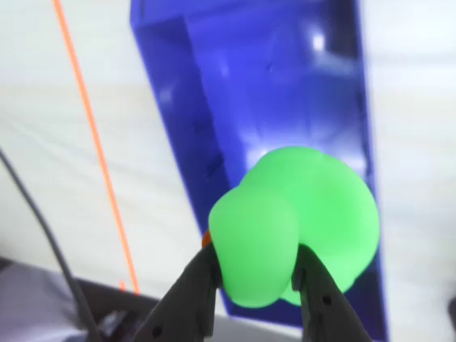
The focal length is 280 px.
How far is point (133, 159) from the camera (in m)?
0.264
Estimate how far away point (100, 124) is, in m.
0.264
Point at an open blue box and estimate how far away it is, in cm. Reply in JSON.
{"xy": [243, 67], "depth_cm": 19.0}
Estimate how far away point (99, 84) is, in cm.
24.7
